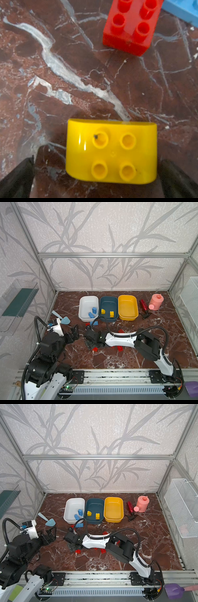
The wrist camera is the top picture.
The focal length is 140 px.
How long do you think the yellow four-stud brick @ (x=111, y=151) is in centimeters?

5.9

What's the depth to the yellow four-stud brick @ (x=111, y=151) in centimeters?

8.3

